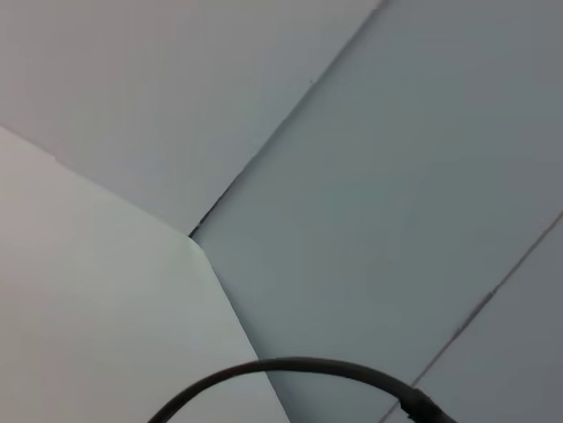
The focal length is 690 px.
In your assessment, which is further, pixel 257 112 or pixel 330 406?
pixel 257 112

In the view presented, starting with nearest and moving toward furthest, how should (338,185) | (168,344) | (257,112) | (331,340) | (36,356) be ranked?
(36,356)
(168,344)
(331,340)
(338,185)
(257,112)

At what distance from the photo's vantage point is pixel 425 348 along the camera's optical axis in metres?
0.55

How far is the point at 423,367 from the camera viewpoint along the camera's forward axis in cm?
54.5

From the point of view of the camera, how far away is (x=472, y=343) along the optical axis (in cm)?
52.1

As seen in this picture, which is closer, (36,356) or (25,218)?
(36,356)

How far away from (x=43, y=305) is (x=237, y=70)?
0.39m

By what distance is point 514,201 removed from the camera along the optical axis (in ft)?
1.81

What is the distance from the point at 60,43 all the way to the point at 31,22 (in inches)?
1.24

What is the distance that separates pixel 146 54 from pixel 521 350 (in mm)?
480

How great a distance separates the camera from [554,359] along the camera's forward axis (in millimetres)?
464

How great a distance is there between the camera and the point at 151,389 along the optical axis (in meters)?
0.48

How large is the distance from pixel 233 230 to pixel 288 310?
0.17 metres

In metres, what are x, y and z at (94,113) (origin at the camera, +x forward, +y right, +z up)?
(0.754, -0.197, 0.104)

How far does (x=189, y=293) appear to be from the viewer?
0.70 meters

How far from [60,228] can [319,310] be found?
24.5cm

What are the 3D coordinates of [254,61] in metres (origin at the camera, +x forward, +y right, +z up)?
(0.785, -0.030, 0.168)

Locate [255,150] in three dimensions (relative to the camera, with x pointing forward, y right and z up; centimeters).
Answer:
(84.4, -3.1, 7.5)

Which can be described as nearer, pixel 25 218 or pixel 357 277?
pixel 25 218

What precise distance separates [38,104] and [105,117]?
0.07 meters

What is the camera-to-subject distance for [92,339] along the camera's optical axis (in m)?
0.49

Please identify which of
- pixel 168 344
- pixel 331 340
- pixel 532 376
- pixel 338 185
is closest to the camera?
pixel 532 376

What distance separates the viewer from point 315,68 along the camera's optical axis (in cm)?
81.5
